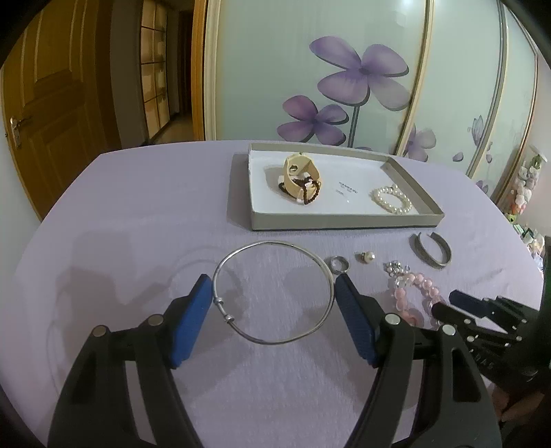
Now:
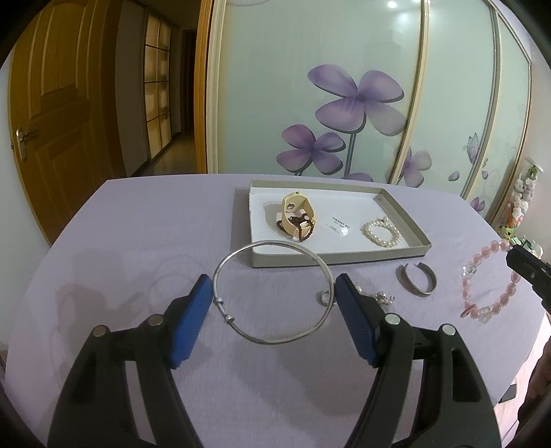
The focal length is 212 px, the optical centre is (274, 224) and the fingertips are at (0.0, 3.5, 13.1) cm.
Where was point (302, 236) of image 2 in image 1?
[307, 199]
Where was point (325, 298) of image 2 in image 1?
[335, 265]
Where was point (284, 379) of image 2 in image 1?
[287, 363]
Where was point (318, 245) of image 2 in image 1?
[324, 208]
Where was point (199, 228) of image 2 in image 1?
[194, 192]
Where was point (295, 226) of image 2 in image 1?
[299, 186]
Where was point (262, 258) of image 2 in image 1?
[263, 219]
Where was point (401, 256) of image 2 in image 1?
[413, 225]
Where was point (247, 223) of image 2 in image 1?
[247, 185]
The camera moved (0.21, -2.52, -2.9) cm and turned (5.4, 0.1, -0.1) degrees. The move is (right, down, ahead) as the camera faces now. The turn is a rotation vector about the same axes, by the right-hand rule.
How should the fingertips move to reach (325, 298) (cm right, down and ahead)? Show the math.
In image 1: (335, 265)
Lens distortion: too large to triangulate
Estimated depth ≈ 23.1 cm
Right of the camera ≈ 5.8 cm
Down from the camera ≈ 8.6 cm
Offset = (right, down, depth) − fingertips = (5.8, 8.6, 23.1) − (0.0, 3.5, 13.1) = (5.8, 5.1, 10.0) cm
Between the fingers? no
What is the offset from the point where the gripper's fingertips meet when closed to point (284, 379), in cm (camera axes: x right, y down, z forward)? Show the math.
In image 1: (287, 363)
Lens distortion: too large to triangulate
Estimated depth ≈ 15.5 cm
Right of the camera ≈ 0.9 cm
Down from the camera ≈ 14.1 cm
Offset = (right, down, depth) − fingertips = (0.9, 14.1, 15.5) − (0.0, 3.5, 13.1) = (0.9, 10.6, 2.4) cm
Between the fingers? no
